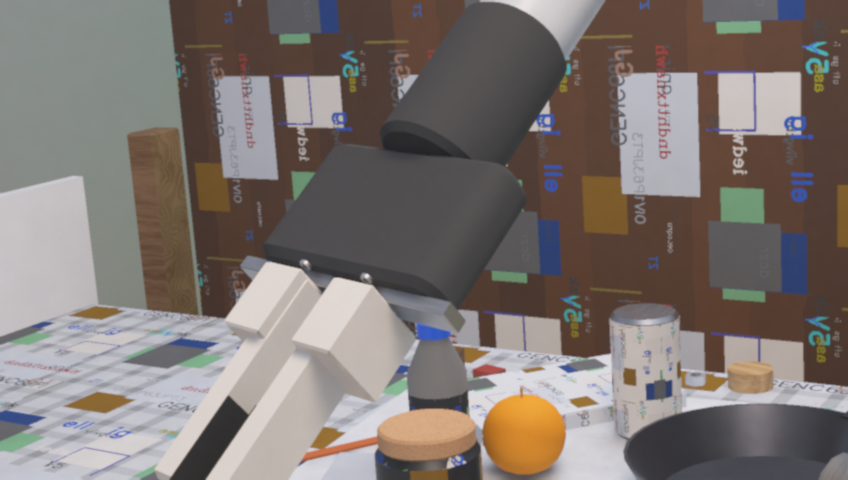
the jar at (x=428, y=447)–the nut at (x=695, y=379) distance:
1.9ft.
straight-line distance the can at (x=644, y=365) to the cylinder at (x=750, y=377):
0.6ft.
the nut at (x=695, y=379) z-depth:
4.9ft.
the jar at (x=428, y=447) camera distance:
3.2ft.
measured distance the spot at pixel (x=544, y=389) to the spot at pixel (x=560, y=439):
0.7ft.
farther of the spot at pixel (x=166, y=156) and the cylinder at (x=750, y=377):
The spot at pixel (x=166, y=156).
